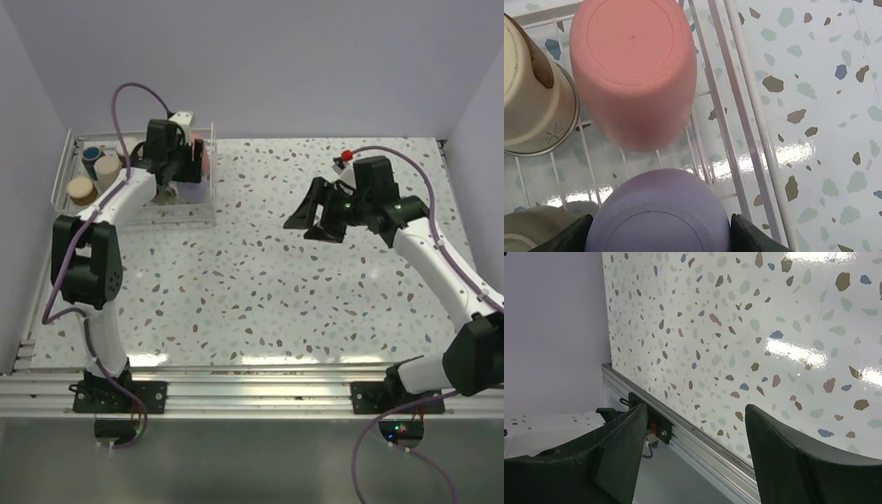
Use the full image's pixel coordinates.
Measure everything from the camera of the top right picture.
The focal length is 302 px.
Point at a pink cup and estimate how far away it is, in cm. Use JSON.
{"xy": [634, 59], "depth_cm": 12.7}
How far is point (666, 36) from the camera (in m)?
0.13
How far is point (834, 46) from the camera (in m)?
0.30
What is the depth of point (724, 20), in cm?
28.9
